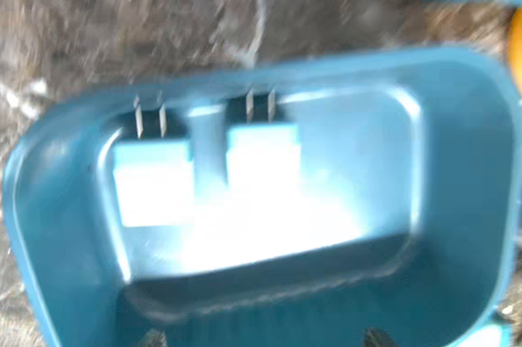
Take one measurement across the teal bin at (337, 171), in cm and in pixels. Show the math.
Physical size ≈ 23.4 cm
Opposite edges: (20, 270), (521, 201)
Size in the image = √((521 − 20)² + (270 − 201)²) = 506 px
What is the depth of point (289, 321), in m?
0.203
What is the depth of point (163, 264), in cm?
20.3
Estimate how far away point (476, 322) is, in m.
0.167
